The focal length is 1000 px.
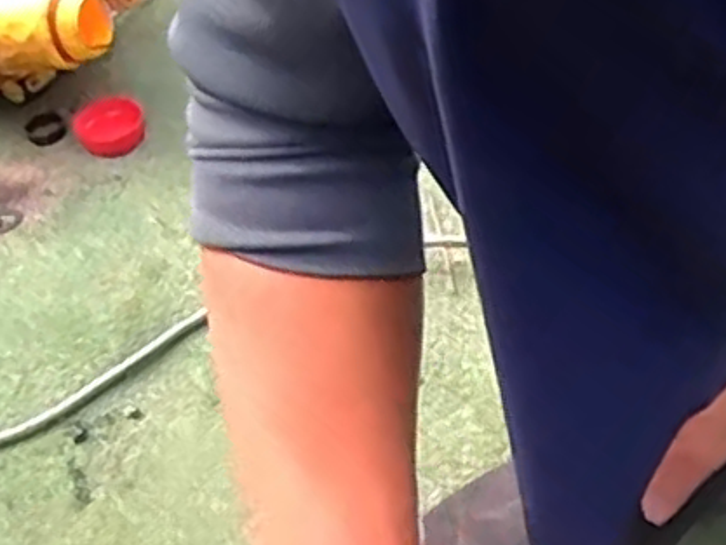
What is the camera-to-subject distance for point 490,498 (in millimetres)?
499

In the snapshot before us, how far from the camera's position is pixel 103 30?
73.9cm

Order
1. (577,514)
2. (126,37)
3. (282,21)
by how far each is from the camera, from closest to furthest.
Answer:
(282,21)
(577,514)
(126,37)

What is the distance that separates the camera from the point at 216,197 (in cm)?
34.2

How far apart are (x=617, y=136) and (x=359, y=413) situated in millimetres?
150

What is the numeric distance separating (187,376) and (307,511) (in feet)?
0.981

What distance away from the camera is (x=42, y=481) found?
0.567 meters

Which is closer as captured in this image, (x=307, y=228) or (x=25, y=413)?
(x=307, y=228)

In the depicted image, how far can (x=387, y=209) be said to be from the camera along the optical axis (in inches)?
13.79

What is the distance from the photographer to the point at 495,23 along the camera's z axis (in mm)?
178

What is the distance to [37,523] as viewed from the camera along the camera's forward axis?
0.548m

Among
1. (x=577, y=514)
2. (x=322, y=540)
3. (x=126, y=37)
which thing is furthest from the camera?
(x=126, y=37)

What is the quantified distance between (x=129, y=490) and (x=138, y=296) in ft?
0.477

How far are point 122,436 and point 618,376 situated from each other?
0.351 m

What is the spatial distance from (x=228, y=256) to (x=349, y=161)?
0.051 m

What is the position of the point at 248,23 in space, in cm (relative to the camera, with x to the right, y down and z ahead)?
(-3.5, -7.6, 30.6)

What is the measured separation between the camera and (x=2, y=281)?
2.261 ft

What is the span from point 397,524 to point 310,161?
124mm

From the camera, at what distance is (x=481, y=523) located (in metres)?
0.487

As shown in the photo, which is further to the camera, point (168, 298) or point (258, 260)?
point (168, 298)

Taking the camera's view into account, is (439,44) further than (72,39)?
No

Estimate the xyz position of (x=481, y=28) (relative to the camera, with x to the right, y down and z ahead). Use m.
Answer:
(0.021, -0.043, 0.179)

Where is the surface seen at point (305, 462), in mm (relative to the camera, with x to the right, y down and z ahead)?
(-19, 62, 329)
